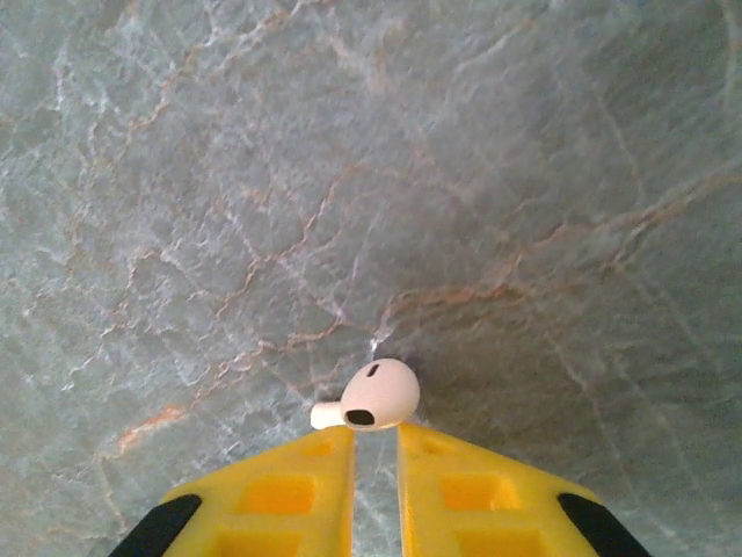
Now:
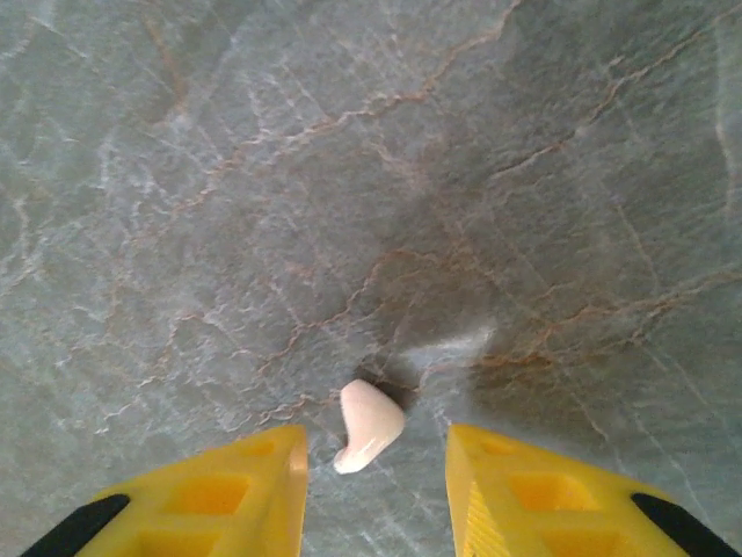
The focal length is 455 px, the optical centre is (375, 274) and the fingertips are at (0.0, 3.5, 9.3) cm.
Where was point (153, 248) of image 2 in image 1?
[110, 177]
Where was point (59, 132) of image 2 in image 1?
[15, 47]
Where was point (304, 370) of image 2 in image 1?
[262, 312]
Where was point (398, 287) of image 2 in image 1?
[356, 209]
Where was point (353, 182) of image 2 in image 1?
[307, 86]
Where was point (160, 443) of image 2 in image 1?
[123, 400]
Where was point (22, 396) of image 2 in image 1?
out of view
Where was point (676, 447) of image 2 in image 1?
[662, 397]
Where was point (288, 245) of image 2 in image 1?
[242, 165]
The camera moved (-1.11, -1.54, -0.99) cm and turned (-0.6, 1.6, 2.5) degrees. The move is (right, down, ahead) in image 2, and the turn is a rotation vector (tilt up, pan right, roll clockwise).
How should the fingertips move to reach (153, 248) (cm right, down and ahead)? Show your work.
Match in image 1: (110, 177)
Lens distortion: small
Without the rotation = (110, 177) rotated by (0.6, -1.6, -2.5) degrees = (88, 182)
Parallax in y = 182 − 248 = -66 px
Pixels from centre = 182 − 274 = -92 px
Depth = (focal length × move down − pixels from centre × move ahead) / parallax = (455 × (-1.54) − (-92) × (-0.99)) / (-66) = (-700.7 − 91.08) / (-66) = -791.78 / (-66) = 12.0 cm
Right of the camera = (x − centre x) × depth / focal length = (153 − 375) × 12.0 / 455 = -5.9 cm
Down from the camera = (y − centre y) × depth / focal length = (248 − 274) × 12.0 / 455 = -0.7 cm
From the fingertips = (right, down, depth) − fingertips = (-5.9, -0.7, 12.0) − (0.0, 3.5, 9.3) = (-5.9, -4.2, 2.7) cm
Would closing now pinch that exact spot? no
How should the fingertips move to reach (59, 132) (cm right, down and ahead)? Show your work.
Match in image 1: (15, 47)
Lens distortion: small
Without the rotation = (15, 47) rotated by (0.6, -1.6, -2.5) degrees = (-18, 52)
Parallax in y = 52 − 132 = -80 px
Pixels from centre = 52 − 274 = -222 px
Depth = (focal length × move down − pixels from centre × move ahead) / parallax = (455 × (-1.54) − (-222) × (-0.99)) / (-80) = (-700.7 − 219.78) / (-80) = -920.48 / (-80) = 11.5 cm
Right of the camera = (x − centre x) × depth / focal length = (59 − 375) × 11.5 / 455 = -8.0 cm
Down from the camera = (y − centre y) × depth / focal length = (132 − 274) × 11.5 / 455 = -3.6 cm
From the fingertips = (right, down, depth) − fingertips = (-8.0, -3.6, 11.5) − (0.0, 3.5, 9.3) = (-8.0, -7.1, 2.2) cm
Would closing now pinch that exact spot? no
